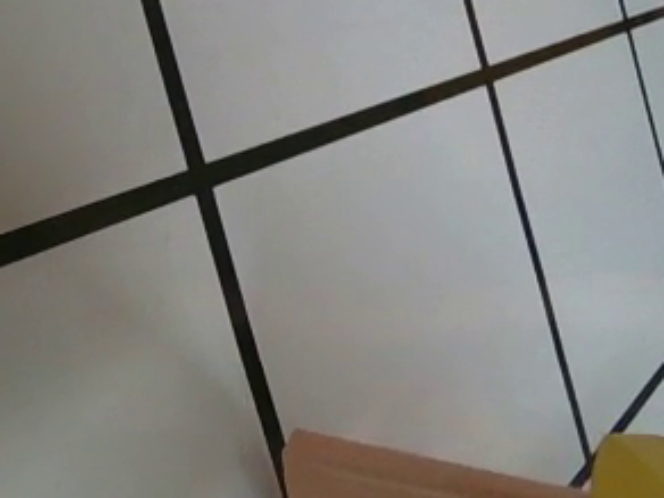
Question: Checking: how far is the surface at x=408, y=483 from my camera right now?
[1] 6.9 cm [2] 12.2 cm
Answer: 2

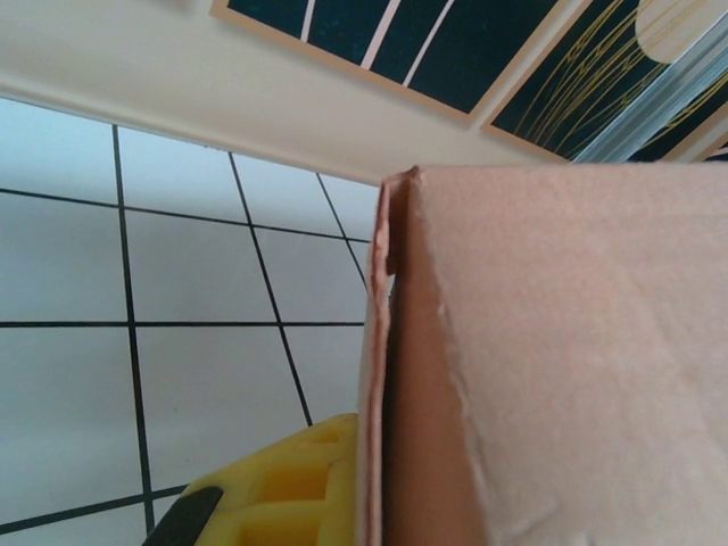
Question: Checking: how far is the surface at x=562, y=104 from my camera right now?
[1] 40.3 cm [2] 18.3 cm [3] 27.2 cm [4] 59.7 cm
Answer: 4

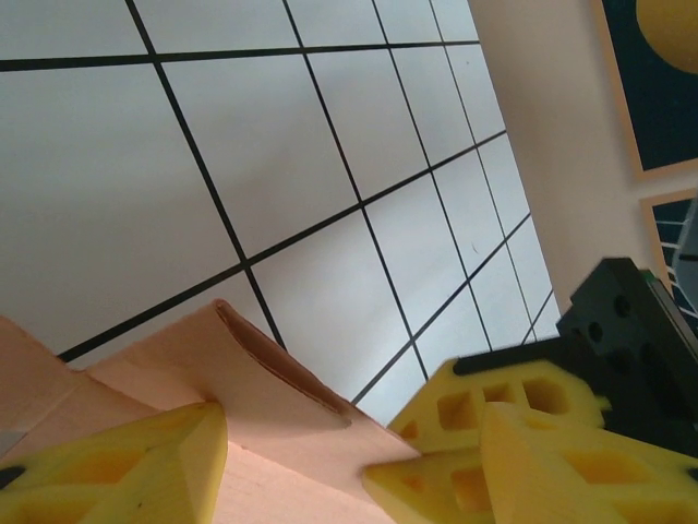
Question: Checking: how far is the surface at x=173, y=189 from my camera right now?
[1] 9.3 cm [2] 13.2 cm [3] 18.8 cm
Answer: 3

